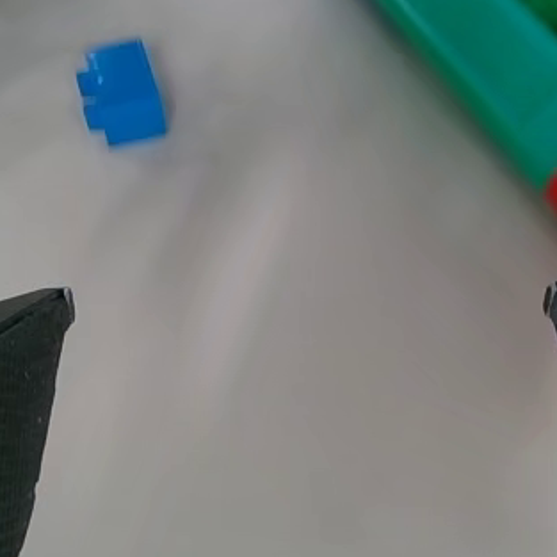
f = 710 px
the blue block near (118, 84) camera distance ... 0.219 metres
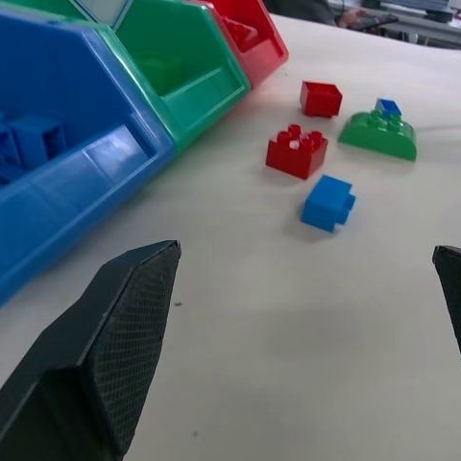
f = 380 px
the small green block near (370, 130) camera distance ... 0.291 metres
